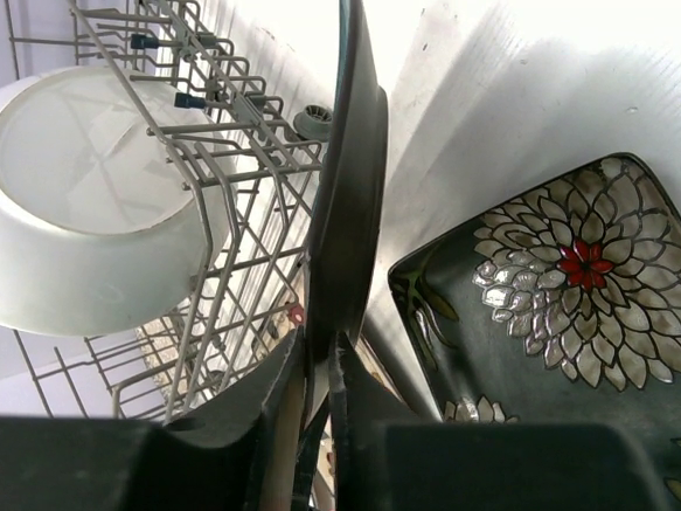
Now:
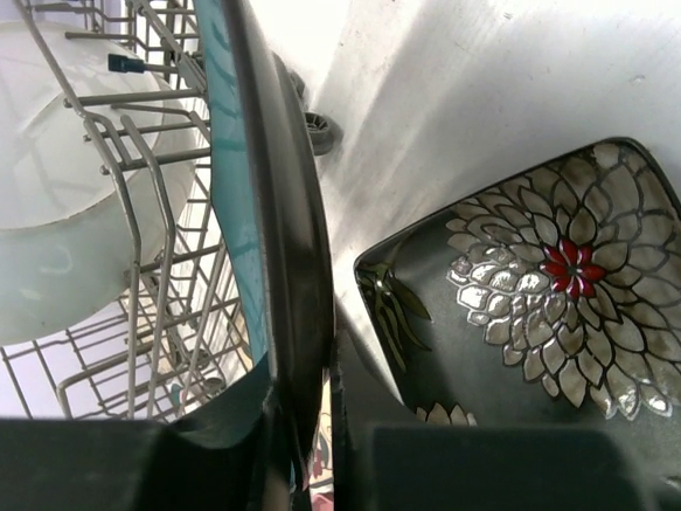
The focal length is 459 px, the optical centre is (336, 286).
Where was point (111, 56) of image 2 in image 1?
[178, 94]
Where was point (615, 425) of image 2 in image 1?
[627, 397]
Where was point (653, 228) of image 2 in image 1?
[652, 224]
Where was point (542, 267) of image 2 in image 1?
[559, 265]
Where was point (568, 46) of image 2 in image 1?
[574, 84]
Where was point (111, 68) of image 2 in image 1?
[177, 104]
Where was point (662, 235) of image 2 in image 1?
[659, 229]
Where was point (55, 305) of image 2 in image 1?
[137, 302]
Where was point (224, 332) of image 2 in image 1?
[251, 347]
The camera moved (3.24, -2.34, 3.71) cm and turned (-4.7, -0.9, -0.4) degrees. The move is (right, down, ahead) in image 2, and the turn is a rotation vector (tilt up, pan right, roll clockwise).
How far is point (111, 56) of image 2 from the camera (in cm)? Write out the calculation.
Same point in image 1: (178, 94)
Lens distortion: small
Without the rotation = (178, 94) rotated by (4.7, 0.9, 0.4) degrees = (182, 48)
Disparity in x = 182 - 111 = 71 px
Pixels from centre = 182 - 336 = -154 px
Depth = (focal length * move right - pixels from centre * move ahead) / disparity = (459 * 3.24 - (-154) * 3.71) / 71 = (1487.16 - (-571.34)) / 71 = 2058.5 / 71 = 29.0 cm
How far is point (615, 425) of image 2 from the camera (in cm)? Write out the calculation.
Same point in image 1: (627, 397)
Lens distortion: small
Without the rotation = (627, 397) rotated by (4.7, 0.9, 0.4) degrees = (632, 361)
Disparity in y = 361 - 425 = -64 px
Pixels from centre = 361 - 286 = 75 px
Depth = (focal length * move down - pixels from centre * move ahead) / disparity = (459 * (-2.34) - 75 * 3.71) / (-64) = (-1074.06 - 278.25) / (-64) = -1352.31 / (-64) = 21.1 cm
